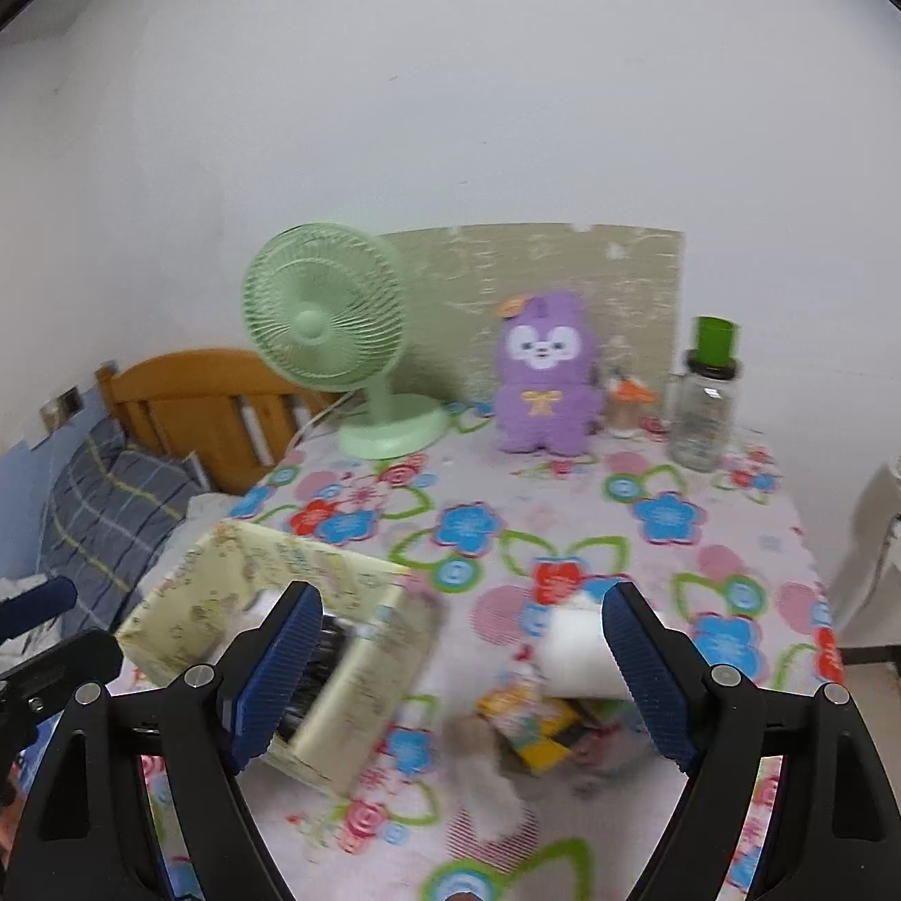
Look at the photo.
Tell me the distance from the camera to the plush. No need to be exact. Answer: Approx. 515 millimeters.
Any idea how wide the plush is? No need to be exact. Answer: Approx. 126 millimeters.
